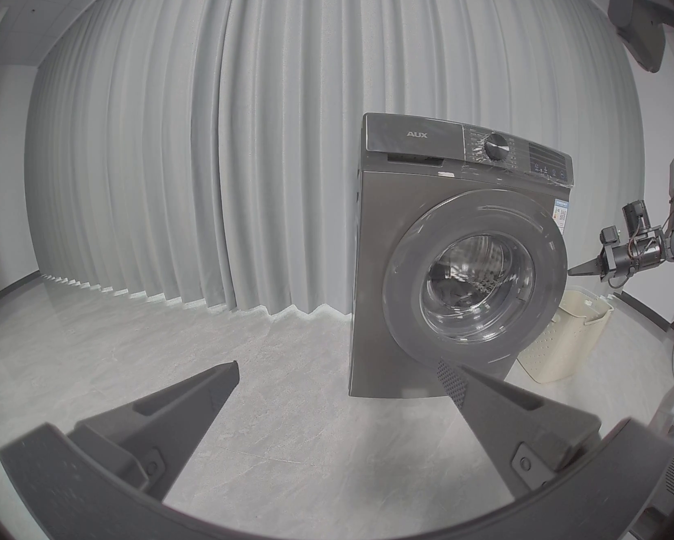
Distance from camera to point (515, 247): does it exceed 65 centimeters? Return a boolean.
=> false
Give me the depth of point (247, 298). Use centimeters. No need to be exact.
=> 114 centimeters
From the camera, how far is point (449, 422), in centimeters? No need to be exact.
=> 58 centimeters
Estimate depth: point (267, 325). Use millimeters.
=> 1073 millimeters
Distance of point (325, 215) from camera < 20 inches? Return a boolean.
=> false
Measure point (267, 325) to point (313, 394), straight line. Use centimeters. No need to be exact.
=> 49 centimeters
